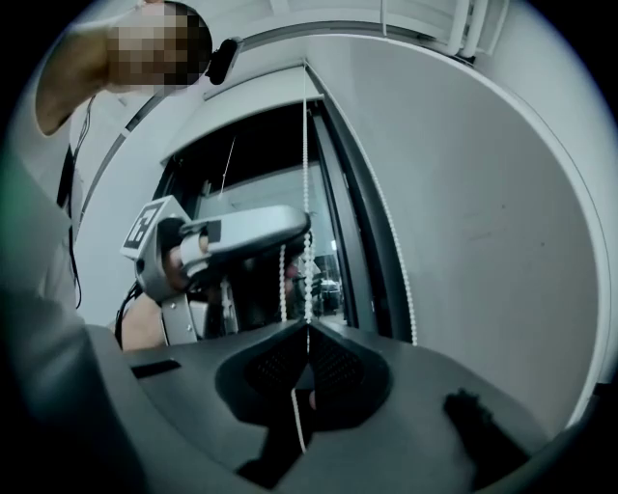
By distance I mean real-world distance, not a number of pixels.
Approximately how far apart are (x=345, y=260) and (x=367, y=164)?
0.215 m

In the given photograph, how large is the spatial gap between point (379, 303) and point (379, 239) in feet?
0.374

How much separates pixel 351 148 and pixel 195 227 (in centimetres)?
35.3

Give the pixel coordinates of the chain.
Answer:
[304,174]

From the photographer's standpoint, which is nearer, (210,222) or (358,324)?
(210,222)

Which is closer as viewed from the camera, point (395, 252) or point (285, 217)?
point (285, 217)

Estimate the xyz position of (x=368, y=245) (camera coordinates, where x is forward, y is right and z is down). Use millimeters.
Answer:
(267, 112, -4)

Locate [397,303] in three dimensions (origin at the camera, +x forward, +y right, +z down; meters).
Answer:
(0.206, 0.141, 0.090)

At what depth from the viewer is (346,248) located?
0.929 feet

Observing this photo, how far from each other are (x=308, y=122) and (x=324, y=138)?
17.8cm

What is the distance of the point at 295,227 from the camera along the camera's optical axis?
10.7 centimetres

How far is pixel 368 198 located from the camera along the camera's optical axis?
25.9 cm

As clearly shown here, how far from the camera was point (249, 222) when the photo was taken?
100mm

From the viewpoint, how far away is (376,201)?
25.6 centimetres

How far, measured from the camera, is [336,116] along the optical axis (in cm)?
34.4

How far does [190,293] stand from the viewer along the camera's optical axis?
10.5 cm

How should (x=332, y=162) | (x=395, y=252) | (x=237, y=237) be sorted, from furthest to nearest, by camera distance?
(x=332, y=162), (x=395, y=252), (x=237, y=237)

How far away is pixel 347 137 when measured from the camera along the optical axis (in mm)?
312
